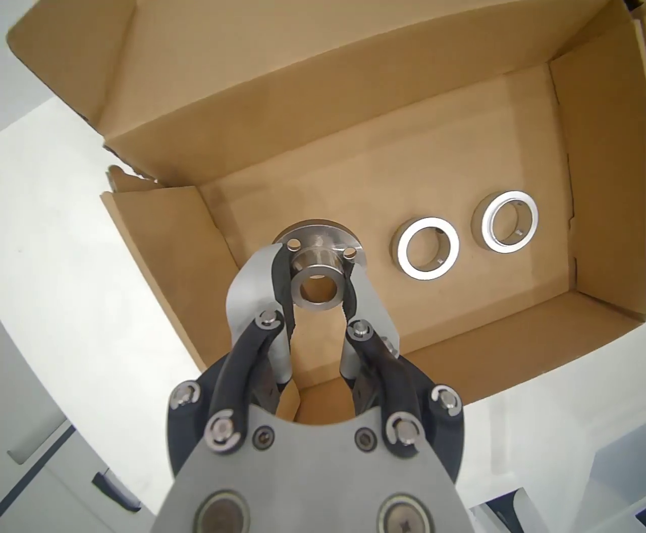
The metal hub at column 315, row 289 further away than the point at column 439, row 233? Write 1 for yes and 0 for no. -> 0
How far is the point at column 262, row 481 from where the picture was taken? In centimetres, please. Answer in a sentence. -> The depth of the point at column 262, row 481 is 4.9 centimetres.
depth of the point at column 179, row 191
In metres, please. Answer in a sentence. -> The point at column 179, row 191 lies at roughly 0.157 metres from the camera.
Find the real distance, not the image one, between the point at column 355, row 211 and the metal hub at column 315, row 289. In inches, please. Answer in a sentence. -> Going straight from the point at column 355, row 211 to the metal hub at column 315, row 289 covers 3.4 inches.
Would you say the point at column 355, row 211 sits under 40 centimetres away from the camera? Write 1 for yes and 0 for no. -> 1
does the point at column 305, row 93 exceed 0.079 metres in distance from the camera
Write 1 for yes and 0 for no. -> 1
